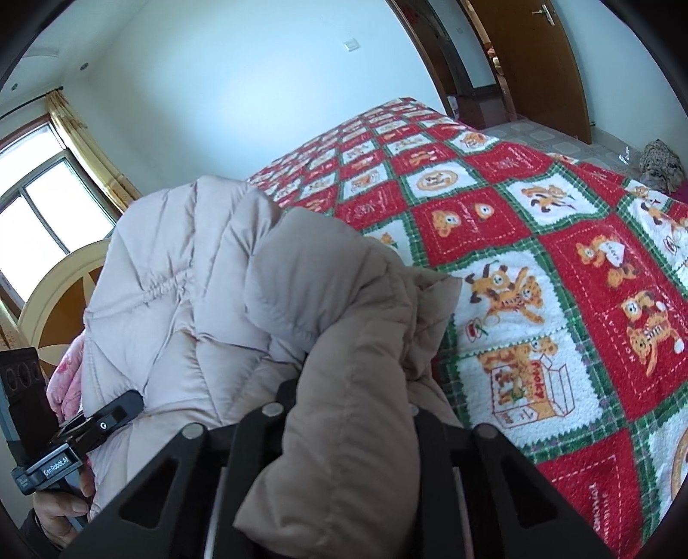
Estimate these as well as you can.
- How far from the camera would you say the surface at <308, 172> is? Use a full sentence.
- The surface at <308, 172> has a depth from the camera of 602 mm.
- how far away is the surface at <454, 172> from the surface at <308, 172>
Use a full sentence.
- Between the surface at <308, 172> and the surface at <454, 172>, the distance is 420 mm.
- Give me the depth of the surface at <481, 280>. Use a full sentence.
- The surface at <481, 280> lies at roughly 164 mm from the camera.
- hey which is further back, the surface at <454, 172> or the surface at <454, 382>
Use a full sentence.
- Depth comparison of the surface at <454, 172> and the surface at <454, 382>: the farther is the surface at <454, 172>.
- Work out how far the surface at <286, 87> is from the camera's viewpoint. Use a full sentence.
- The camera is separated from the surface at <286, 87> by 1513 mm.
